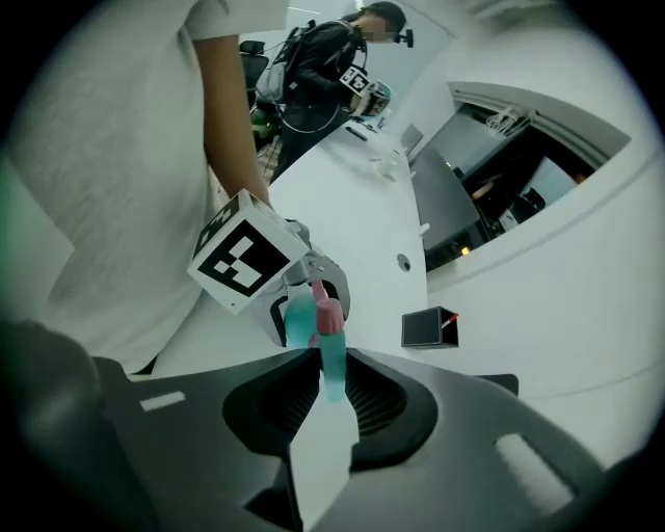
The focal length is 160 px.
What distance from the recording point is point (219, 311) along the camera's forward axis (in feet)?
0.769

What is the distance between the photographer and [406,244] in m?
0.538

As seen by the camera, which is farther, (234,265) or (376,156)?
(376,156)

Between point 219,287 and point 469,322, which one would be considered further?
point 469,322

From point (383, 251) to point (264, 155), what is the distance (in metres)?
2.157

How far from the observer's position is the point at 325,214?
432mm

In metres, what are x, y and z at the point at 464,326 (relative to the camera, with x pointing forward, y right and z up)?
(0.466, 0.498, -0.226)

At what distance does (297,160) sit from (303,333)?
1.863 feet

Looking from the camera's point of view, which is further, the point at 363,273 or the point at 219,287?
the point at 363,273

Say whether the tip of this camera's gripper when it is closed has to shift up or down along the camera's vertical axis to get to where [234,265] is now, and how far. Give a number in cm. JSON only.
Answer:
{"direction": "up", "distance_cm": 5.4}

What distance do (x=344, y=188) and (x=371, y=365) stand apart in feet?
1.831

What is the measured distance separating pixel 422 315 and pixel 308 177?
52.5 centimetres

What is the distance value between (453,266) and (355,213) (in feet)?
1.627

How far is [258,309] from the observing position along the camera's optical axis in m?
0.168

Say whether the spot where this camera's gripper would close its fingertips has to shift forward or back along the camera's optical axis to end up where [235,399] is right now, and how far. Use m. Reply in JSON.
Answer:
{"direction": "back", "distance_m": 0.066}

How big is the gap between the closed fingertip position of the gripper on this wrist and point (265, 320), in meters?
0.103

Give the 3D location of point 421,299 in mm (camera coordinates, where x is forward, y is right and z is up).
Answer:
(458, 283, -106)

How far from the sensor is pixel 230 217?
0.303ft

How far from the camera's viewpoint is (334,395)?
98mm

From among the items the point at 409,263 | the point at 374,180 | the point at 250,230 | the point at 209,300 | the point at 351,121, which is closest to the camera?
the point at 250,230

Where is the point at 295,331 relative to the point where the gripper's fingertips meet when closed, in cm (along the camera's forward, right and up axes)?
(7.6, -3.9, -2.7)

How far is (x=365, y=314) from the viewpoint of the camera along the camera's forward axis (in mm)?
356

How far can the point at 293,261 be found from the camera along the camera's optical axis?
12.9 cm

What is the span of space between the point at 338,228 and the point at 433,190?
0.562m

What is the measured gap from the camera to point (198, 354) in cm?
19.2

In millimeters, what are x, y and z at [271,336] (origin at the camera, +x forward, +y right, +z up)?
(190, -81, -92)

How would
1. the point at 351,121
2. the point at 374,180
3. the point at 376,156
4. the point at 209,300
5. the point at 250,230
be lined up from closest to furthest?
the point at 250,230, the point at 209,300, the point at 374,180, the point at 376,156, the point at 351,121
